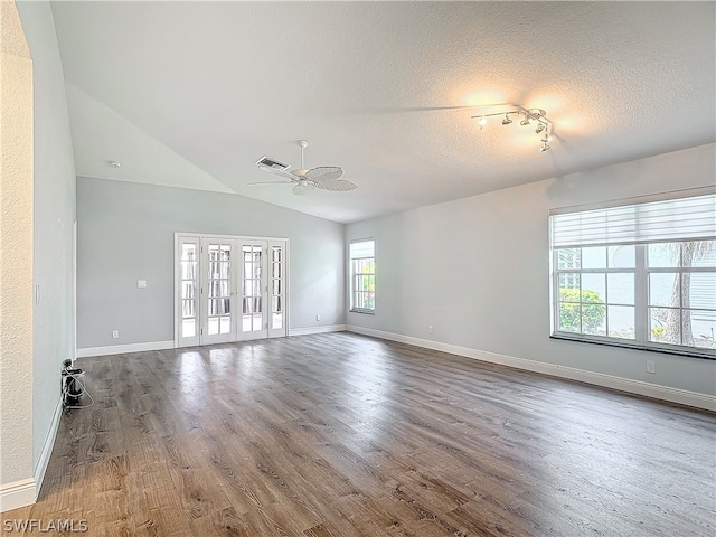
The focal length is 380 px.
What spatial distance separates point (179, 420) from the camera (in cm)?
350

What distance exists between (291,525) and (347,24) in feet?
10.4

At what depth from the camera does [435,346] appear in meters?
6.74

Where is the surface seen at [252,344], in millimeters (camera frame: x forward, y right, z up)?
(7438, -2080, -1486)

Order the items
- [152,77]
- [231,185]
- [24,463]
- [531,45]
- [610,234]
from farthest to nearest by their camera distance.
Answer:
1. [231,185]
2. [610,234]
3. [152,77]
4. [531,45]
5. [24,463]

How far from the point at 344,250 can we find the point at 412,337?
2982mm

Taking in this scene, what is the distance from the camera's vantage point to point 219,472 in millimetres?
2543

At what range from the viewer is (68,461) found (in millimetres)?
2719

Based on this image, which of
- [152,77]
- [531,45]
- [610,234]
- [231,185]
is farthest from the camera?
[231,185]

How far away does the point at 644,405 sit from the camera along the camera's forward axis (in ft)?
12.5

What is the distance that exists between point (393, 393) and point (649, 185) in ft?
11.8

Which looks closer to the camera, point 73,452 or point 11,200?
point 11,200

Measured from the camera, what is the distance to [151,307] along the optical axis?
22.4 feet

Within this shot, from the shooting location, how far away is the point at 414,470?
2551 mm

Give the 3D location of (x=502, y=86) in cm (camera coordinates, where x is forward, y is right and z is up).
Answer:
(304, 117, 146)

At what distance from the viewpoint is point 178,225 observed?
23.5 ft

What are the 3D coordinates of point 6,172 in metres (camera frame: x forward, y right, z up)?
(2.16, -2.01, 0.55)

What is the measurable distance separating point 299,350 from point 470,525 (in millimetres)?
5038

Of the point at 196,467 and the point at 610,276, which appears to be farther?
the point at 610,276

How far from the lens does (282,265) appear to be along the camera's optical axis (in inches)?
329

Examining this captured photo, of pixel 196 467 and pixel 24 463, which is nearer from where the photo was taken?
pixel 24 463

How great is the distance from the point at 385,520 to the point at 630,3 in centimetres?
324

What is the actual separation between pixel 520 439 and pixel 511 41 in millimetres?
2960
